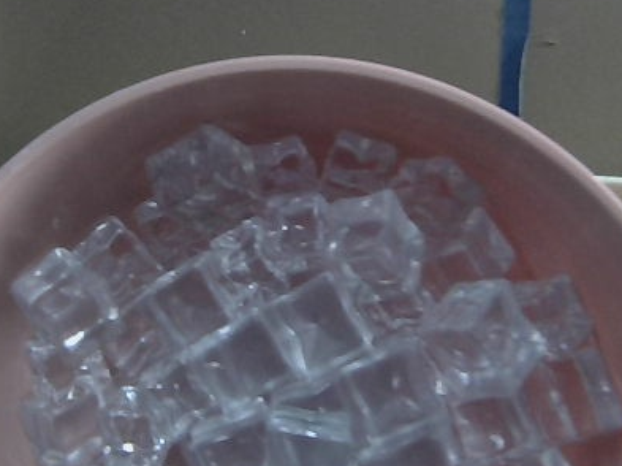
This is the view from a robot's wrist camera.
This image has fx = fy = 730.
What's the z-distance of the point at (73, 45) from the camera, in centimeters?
The depth is 27.1 centimeters.
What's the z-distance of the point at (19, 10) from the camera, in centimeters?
The depth is 27.1 centimeters.
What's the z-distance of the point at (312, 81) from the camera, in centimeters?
The depth is 17.8 centimeters.
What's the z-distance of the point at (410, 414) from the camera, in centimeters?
The depth is 20.5 centimeters.
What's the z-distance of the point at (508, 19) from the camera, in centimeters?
The depth is 26.6 centimeters.
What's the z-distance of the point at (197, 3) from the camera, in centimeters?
The depth is 26.9 centimeters.
